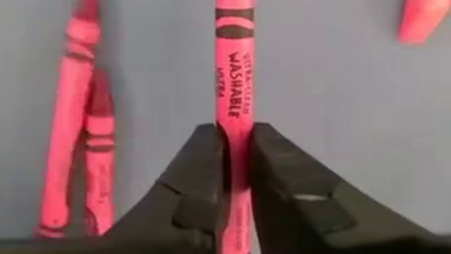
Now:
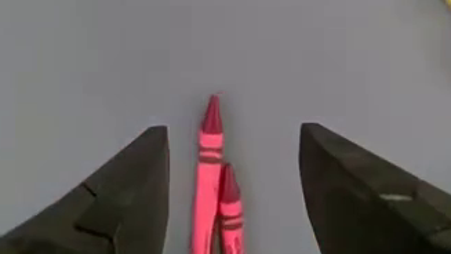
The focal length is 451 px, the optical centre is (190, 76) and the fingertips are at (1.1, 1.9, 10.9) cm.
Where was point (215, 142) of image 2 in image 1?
[88, 36]
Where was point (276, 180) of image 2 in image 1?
[161, 100]
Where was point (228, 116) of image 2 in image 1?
[109, 7]
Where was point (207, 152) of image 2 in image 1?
[76, 46]
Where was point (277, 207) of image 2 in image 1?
[160, 136]
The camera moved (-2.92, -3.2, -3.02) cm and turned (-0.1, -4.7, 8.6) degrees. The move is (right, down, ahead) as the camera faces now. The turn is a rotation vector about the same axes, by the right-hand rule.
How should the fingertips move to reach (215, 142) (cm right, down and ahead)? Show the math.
Same point in image 1: (88, 36)
Lens distortion: small
Without the rotation = (88, 36) rotated by (0.1, 4.7, -8.6) degrees = (121, 49)
Shift in x = 121 − 215 = -94 px
Pixels from centre = 121 − 190 = -69 px
Depth = (focal length × move right − pixels from centre × move ahead) / shift = (451 × (-2.92) − (-69) × (-3.02)) / (-94) = (-1316.92 − 208.38) / (-94) = -1525.3 / (-94) = 16.2 cm
Right of the camera = (x − centre x) × depth / focal length = (215 − 190) × 16.2 / 451 = 0.9 cm
Down from the camera = (y − centre y) × depth / focal length = (142 − 76) × 16.2 / 451 = 2.4 cm
From the fingertips = (right, down, depth) − fingertips = (0.9, 2.4, 16.2) − (1.1, 1.9, 10.9) = (-0.2, 0.5, 5.3) cm
Would the fingertips close on that exact spot? no
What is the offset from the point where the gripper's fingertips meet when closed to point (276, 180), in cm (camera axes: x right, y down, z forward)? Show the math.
Same point in image 1: (161, 100)
Lens distortion: small
Without the rotation = (161, 100) rotated by (0.1, 4.7, -8.6) degrees = (202, 100)
Shift in y = 100 − 180 = -80 px
Pixels from centre = 100 − 76 = 24 px
Depth = (focal length × move down − pixels from centre × move ahead) / shift = (451 × (-3.2) − 24 × (-3.02)) / (-80) = (-1443.2 − (-72.48)) / (-80) = -1370.72 / (-80) = 17.1 cm
Right of the camera = (x − centre x) × depth / focal length = (276 − 190) × 17.1 / 451 = 3.3 cm
Down from the camera = (y − centre y) × depth / focal length = (180 − 76) × 17.1 / 451 = 3.9 cm
From the fingertips = (right, down, depth) − fingertips = (3.3, 3.9, 17.1) − (1.1, 1.9, 10.9) = (2.2, 2.0, 6.2) cm
Would the fingertips close on that exact spot? no
